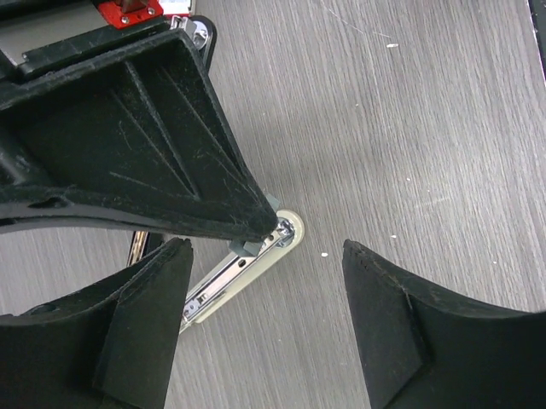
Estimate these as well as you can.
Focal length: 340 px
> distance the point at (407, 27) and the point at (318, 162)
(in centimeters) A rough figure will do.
About 13 cm.
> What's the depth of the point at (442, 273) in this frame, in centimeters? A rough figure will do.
27 cm from the camera.
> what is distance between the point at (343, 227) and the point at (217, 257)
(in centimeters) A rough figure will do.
13 cm or so.
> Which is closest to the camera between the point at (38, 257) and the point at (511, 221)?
It looks like the point at (511, 221) is nearer.
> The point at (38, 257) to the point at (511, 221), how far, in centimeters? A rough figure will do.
Estimated: 50 cm.
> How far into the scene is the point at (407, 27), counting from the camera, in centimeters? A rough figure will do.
27 cm, roughly.
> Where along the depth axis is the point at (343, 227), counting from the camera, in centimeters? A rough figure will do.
Depth: 30 cm.
